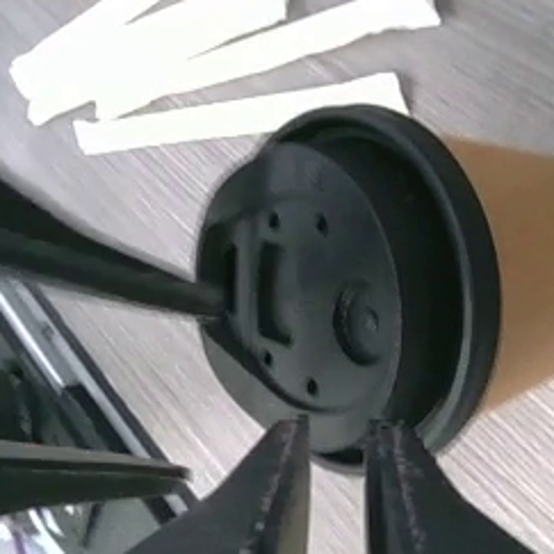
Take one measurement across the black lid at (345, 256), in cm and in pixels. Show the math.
Real size ≈ 7.4 cm
Edges: (331, 110), (363, 439)
Apparent size = √((363 - 331)² + (439 - 110)²) = 331 px
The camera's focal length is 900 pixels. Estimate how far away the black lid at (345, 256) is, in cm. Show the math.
Distance = focal length × real size / apparent size = 900 × 7.4 / 331 = 20.1 cm
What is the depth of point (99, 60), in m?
0.451
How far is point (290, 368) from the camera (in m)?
0.212
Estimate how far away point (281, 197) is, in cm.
20.6
